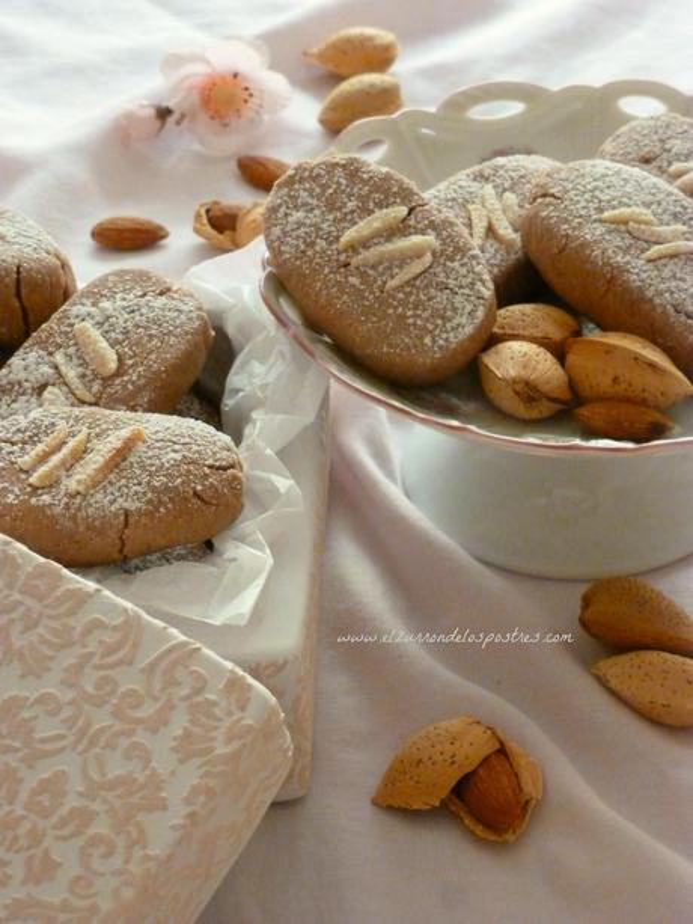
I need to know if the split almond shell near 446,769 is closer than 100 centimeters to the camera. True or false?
true

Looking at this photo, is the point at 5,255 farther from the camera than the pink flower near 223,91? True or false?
false

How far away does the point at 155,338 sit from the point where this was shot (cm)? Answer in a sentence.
The distance from the camera to the point at 155,338 is 51.5 centimeters.

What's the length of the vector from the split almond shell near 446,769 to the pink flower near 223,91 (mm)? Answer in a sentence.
The Euclidean distance from the split almond shell near 446,769 to the pink flower near 223,91 measures 293 millimeters.

